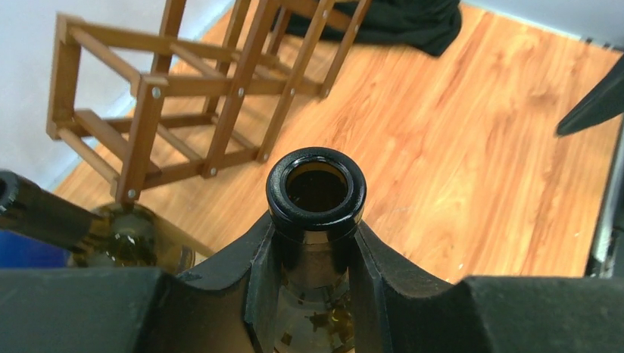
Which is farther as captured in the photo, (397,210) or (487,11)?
(487,11)

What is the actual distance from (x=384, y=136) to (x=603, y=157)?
0.32m

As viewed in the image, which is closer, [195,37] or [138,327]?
[138,327]

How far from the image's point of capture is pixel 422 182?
46.8 centimetres

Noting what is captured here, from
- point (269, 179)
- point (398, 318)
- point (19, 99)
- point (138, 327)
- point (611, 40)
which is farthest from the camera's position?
point (611, 40)

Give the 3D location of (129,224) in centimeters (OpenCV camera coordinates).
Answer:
(-13.9, 3.7, 25.0)

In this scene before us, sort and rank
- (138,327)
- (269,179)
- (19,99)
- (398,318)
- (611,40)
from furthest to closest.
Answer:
(611,40) → (19,99) → (269,179) → (398,318) → (138,327)

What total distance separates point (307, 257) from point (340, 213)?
0.079 feet

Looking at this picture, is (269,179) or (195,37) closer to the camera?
(269,179)

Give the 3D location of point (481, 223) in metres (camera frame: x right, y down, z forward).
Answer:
(0.230, 0.064, 0.437)

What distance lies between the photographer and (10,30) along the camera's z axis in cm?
39.6

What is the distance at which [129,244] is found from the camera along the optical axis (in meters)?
0.25

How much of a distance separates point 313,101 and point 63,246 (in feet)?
1.33

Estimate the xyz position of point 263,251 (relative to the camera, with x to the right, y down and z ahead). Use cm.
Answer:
(-1.4, 2.2, 9.8)

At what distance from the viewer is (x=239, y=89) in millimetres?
356

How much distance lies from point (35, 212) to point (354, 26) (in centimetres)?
44.3

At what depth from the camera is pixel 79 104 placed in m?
0.50

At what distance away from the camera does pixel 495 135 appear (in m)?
0.49

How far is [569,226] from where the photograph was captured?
0.43 metres

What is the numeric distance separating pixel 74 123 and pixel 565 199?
2.034 feet

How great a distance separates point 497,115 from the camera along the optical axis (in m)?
0.51

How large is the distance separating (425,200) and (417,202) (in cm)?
1.2

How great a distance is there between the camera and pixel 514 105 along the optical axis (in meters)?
0.52
